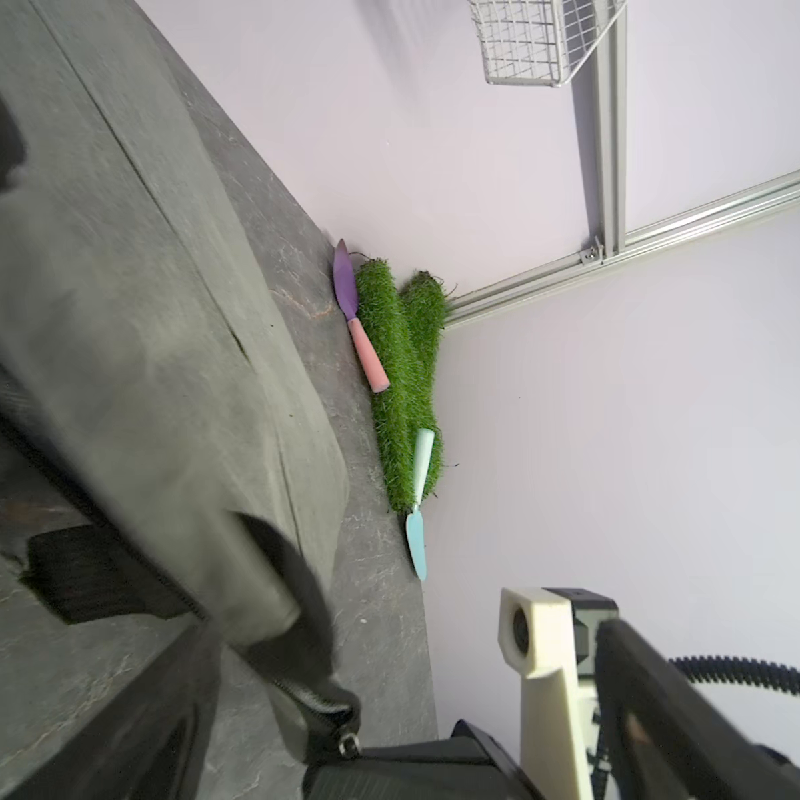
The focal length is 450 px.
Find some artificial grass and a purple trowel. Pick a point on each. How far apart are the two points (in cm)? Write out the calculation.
Artificial grass: pixel (401, 318), depth ≈ 68.3 cm
Purple trowel: pixel (344, 273), depth ≈ 63.3 cm
Gap in the image plane ≈ 9.6 cm
Depth gap = 68.3 - 63.3 = 5.0 cm
Straight-line distance = √(gap in the image plane² + depth gap²) = √(9.6² + 5.0²) = 10.8 cm
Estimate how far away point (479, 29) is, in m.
0.36
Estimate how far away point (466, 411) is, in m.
0.79
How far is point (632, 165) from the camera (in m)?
0.61
